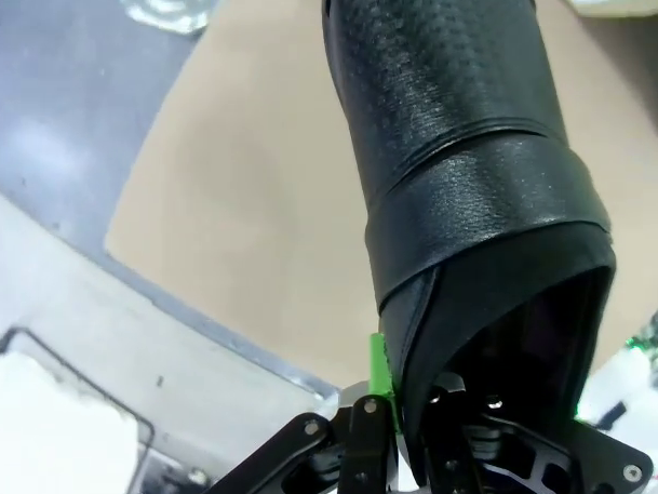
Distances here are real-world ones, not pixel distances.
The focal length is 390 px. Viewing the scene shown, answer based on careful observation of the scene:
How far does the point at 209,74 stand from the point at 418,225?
0.265m

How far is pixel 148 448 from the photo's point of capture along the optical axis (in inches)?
71.70

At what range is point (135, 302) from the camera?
1.494 metres

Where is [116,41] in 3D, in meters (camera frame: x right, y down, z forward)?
(-0.690, -0.670, 1.020)

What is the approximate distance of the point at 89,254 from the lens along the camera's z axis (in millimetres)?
1391

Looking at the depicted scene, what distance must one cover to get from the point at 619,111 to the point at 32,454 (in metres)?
2.299

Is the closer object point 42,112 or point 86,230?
point 42,112

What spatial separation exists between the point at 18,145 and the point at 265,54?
1504mm

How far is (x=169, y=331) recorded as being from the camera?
5.107 ft

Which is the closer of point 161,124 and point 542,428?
point 542,428

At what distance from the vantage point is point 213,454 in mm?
1993

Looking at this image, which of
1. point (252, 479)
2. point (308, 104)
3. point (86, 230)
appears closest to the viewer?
point (252, 479)

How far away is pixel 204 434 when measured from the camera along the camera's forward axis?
190.0cm

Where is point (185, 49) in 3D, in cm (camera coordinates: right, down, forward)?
(-43.9, -60.6, 104.0)

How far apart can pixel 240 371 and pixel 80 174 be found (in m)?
1.057

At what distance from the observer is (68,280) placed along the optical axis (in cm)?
145.5

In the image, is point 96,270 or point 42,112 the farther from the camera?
point 96,270

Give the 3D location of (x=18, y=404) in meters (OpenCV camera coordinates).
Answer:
(-1.623, 0.807, 1.460)

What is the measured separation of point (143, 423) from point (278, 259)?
207.3cm

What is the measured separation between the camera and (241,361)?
5.317 feet

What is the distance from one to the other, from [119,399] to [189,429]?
1.383 ft

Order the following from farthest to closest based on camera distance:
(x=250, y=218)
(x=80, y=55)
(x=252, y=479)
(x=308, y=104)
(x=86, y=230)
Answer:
(x=86, y=230)
(x=80, y=55)
(x=250, y=218)
(x=308, y=104)
(x=252, y=479)

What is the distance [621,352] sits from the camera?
1.722ft
